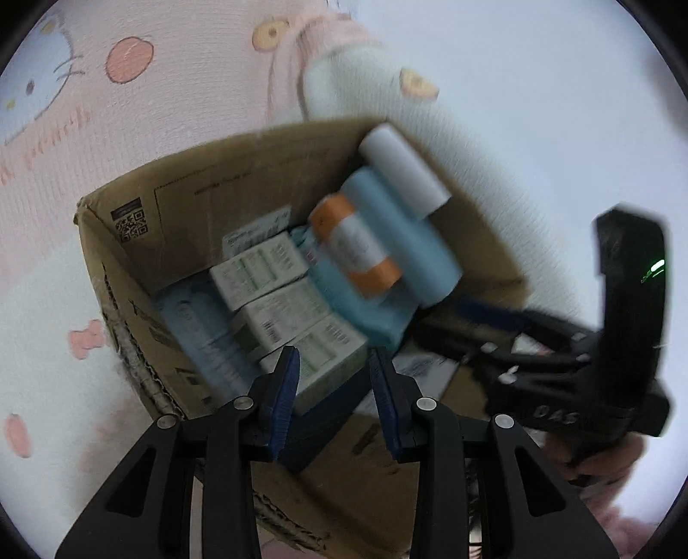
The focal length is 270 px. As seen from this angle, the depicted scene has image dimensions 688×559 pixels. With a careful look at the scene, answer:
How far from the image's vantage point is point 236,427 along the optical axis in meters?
0.067

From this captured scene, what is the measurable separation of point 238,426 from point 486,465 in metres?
0.077

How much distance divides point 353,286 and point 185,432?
0.565ft

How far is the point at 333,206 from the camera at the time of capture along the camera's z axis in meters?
0.210

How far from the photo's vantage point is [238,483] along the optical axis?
0.047 m

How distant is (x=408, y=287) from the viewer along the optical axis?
0.226 m

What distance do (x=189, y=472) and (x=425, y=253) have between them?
0.656ft

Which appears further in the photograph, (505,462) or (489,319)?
(489,319)

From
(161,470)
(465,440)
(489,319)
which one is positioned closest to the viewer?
(161,470)

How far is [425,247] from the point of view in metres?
0.200

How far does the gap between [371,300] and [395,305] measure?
2.2 cm

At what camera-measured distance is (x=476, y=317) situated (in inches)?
7.13

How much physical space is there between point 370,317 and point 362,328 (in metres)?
0.011

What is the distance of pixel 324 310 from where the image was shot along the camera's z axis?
0.216 metres

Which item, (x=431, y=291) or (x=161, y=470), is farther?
(x=431, y=291)

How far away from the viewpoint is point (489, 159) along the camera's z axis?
21.0cm

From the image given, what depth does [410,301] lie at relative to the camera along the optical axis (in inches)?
8.91

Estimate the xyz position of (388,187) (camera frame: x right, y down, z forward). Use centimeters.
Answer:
(3.9, -8.4, 20.7)

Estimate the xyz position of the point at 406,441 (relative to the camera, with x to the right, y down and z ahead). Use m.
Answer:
(0.019, 0.046, 0.068)

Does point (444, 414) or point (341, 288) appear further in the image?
point (341, 288)

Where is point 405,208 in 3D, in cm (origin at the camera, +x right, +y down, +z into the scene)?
(5.3, -6.6, 20.6)

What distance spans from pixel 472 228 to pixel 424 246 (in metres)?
0.053

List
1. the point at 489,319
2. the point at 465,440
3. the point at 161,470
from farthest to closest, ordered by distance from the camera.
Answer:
the point at 489,319 → the point at 465,440 → the point at 161,470
